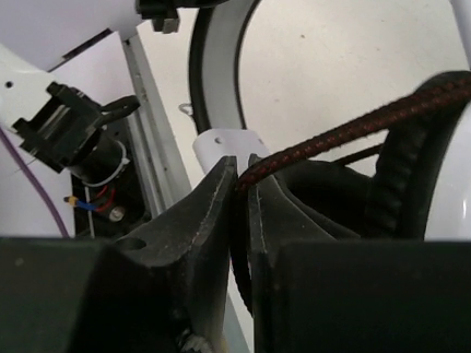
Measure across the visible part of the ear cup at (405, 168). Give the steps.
True span ≈ 1.9 cm
Edge pixels: (378, 160), (436, 178)
Span in the image = sqrt((436 - 378)^2 + (178 - 160)^2) = 61 px
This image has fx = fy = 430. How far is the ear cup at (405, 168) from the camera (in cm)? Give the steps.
Depth = focal length * true span / span in the image = 430 * 1.9 / 61 = 13.4 cm
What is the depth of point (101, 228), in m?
0.493
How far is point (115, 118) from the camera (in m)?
0.511
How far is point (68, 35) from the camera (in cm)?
73.5
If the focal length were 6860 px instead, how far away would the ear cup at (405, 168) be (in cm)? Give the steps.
Depth = focal length * true span / span in the image = 6860 * 1.9 / 61 = 213.7 cm
